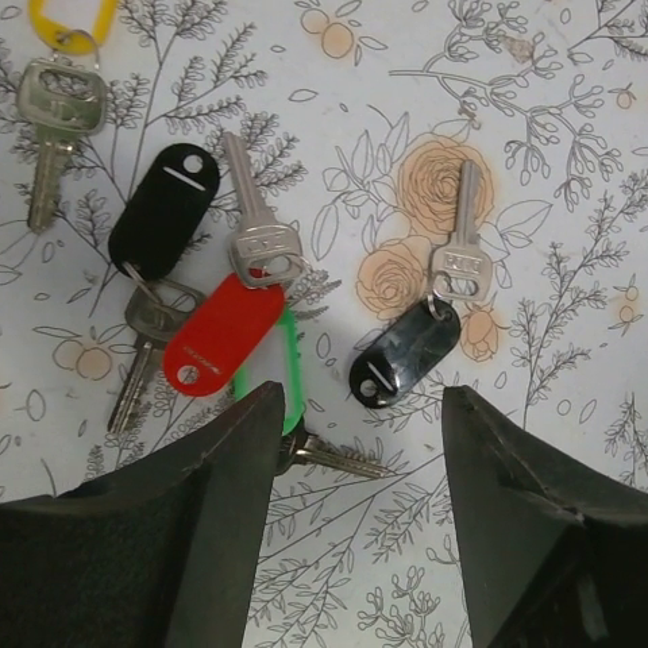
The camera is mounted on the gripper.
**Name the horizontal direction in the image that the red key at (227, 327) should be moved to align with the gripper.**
right

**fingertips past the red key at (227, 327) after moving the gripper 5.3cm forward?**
Yes

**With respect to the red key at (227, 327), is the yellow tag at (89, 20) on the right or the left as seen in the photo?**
left

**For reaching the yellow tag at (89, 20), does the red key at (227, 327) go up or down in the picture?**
up

